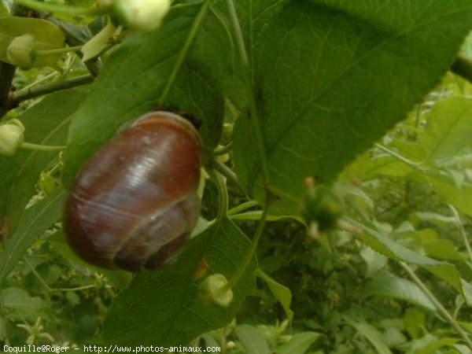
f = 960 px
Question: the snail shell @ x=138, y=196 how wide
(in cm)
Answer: 1.6 centimetres.

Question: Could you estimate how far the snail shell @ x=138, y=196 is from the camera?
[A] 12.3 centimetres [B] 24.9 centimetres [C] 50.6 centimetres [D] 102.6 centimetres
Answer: A

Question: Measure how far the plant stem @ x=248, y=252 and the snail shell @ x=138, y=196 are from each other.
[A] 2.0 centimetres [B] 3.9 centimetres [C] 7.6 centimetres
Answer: A

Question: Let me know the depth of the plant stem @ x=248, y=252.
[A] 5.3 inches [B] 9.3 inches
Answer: A

